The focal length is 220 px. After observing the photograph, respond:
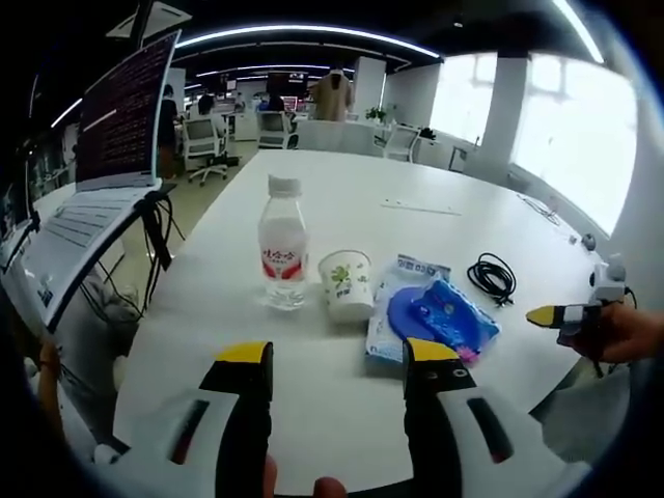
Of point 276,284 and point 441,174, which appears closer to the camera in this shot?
point 276,284

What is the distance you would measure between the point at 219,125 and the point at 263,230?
2.709m

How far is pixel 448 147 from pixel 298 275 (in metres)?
3.777

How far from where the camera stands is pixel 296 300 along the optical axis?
26.6 centimetres

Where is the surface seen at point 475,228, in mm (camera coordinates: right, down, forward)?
(409, -55, 561)

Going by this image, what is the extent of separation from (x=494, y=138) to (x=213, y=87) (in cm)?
423.6

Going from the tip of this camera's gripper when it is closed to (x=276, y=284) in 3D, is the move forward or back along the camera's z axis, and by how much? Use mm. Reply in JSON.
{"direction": "forward", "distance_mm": 117}

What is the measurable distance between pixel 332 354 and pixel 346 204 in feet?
1.285

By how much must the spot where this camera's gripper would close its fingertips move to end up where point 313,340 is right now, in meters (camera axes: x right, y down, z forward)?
(-0.027, 0.061, 0.120)

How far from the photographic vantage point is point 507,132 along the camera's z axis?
2.006 metres

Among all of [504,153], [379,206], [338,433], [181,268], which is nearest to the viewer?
[338,433]

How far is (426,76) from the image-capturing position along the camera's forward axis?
3612 millimetres

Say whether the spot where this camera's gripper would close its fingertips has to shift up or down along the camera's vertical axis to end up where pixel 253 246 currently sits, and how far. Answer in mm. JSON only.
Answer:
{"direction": "up", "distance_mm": 52}

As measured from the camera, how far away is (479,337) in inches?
9.29

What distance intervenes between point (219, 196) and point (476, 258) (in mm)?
661

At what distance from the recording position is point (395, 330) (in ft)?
0.844

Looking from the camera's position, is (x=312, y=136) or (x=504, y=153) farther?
(x=504, y=153)

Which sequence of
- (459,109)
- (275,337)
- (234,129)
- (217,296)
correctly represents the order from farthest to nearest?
1. (234,129)
2. (459,109)
3. (217,296)
4. (275,337)

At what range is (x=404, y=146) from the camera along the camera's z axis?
241.5 cm

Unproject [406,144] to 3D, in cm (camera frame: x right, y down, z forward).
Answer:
(83.3, -126.0, 239.7)

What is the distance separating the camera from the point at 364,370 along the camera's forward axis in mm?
218

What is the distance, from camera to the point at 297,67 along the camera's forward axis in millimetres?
4283

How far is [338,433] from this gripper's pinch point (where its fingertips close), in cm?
13.5

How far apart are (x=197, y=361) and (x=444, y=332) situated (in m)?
0.310

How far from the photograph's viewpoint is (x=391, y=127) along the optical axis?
2193mm

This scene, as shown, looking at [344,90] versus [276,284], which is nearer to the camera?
[276,284]

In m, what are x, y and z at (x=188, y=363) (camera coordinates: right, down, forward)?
(-0.174, 0.135, 0.183)
